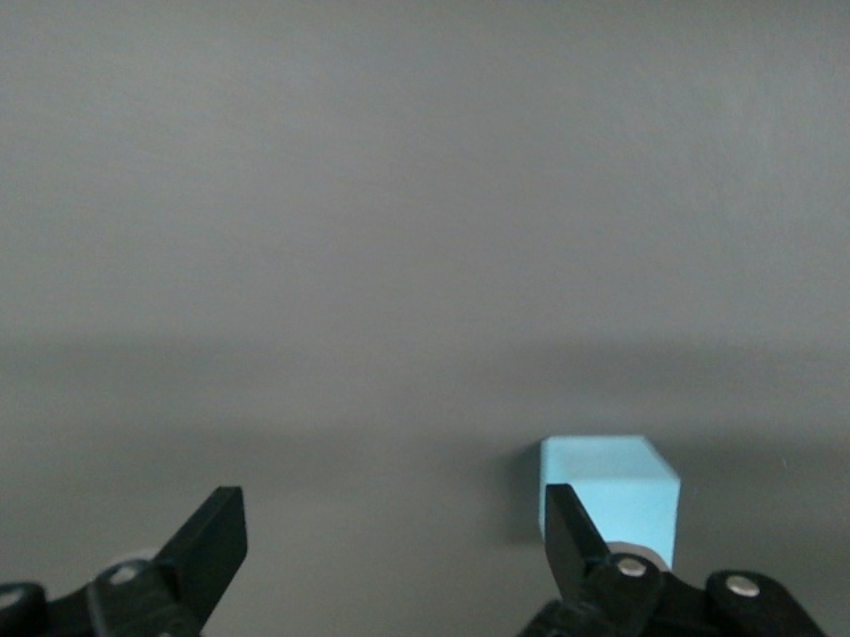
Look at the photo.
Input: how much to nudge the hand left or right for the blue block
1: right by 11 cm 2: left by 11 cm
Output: 1
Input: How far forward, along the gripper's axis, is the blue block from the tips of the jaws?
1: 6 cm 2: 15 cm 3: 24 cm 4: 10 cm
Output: 4
